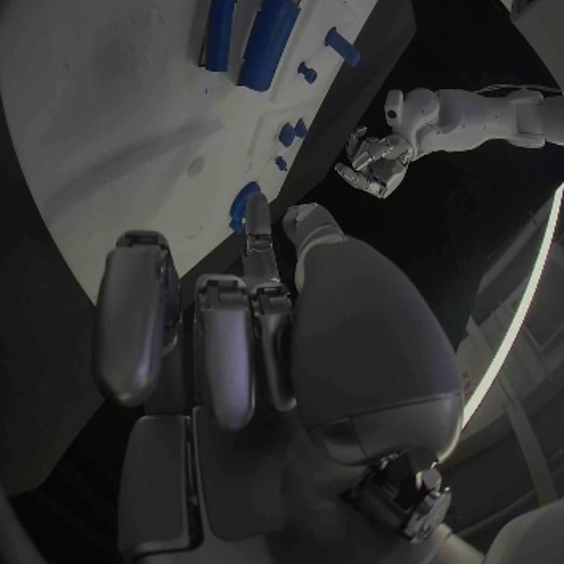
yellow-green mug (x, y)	not visible
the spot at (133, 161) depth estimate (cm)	12
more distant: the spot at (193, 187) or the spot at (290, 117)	spot at (290, 117)
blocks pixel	(268, 40)
